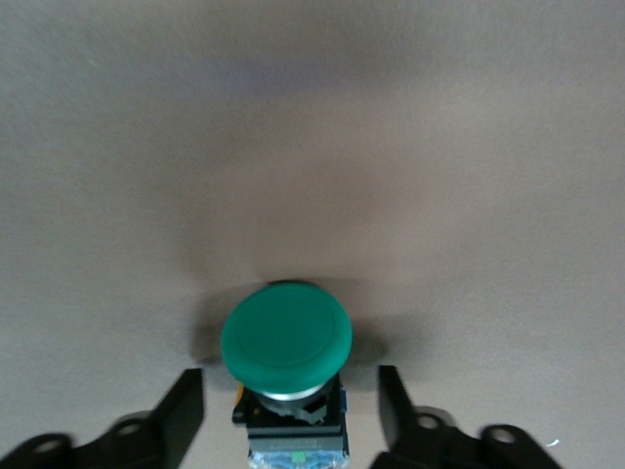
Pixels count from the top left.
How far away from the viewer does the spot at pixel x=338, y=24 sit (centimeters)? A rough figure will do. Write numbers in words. Eight centimetres.
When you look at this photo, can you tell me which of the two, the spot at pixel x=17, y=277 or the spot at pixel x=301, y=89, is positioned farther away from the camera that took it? The spot at pixel x=17, y=277.
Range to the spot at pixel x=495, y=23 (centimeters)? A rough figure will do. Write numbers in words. Eight centimetres.
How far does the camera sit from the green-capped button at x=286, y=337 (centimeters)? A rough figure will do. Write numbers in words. Eleven centimetres.
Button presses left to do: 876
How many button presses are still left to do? There are 876 button presses left to do.
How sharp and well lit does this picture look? The picture is a little soft and grainy, with dim, diffuse light and soft shadows.
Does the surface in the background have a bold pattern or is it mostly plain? Mostly plain, faintly grainy
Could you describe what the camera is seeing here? A push button with a round green cap and a dark body sits between two black gripper fingers near the bottom of the view. Behind it is a plain greyish-beige surface with soft shadows on it.
